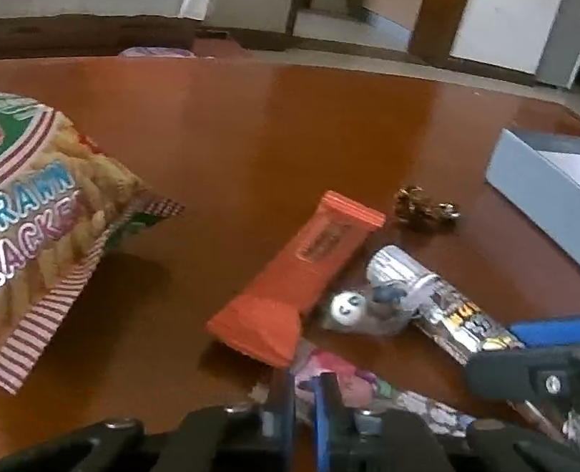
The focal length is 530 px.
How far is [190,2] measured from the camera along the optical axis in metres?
1.63

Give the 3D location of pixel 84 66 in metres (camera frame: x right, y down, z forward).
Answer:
(-0.169, -0.140, 0.395)

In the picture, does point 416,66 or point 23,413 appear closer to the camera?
point 23,413

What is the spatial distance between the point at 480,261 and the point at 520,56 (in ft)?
10.68

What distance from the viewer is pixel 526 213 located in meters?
0.34

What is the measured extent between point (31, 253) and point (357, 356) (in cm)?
12.6

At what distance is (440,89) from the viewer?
567 millimetres

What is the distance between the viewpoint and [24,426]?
144mm

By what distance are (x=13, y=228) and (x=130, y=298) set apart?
73mm

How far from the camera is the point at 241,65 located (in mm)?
469

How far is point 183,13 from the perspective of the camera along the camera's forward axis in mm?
1654

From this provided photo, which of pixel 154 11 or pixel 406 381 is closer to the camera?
pixel 406 381

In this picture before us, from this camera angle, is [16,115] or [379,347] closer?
[16,115]

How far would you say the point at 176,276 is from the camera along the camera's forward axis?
22.0cm

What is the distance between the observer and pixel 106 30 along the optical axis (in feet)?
5.20

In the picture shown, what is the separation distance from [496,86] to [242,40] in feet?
5.00

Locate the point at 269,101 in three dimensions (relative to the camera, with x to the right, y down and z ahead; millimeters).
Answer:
(-16, -106, 407)

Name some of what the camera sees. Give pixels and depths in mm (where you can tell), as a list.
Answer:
- orange bar [300,281]: 214 mm
- clear pink-printed packet [365,389]
- small silver wrapped sweet [361,314]: 205 mm
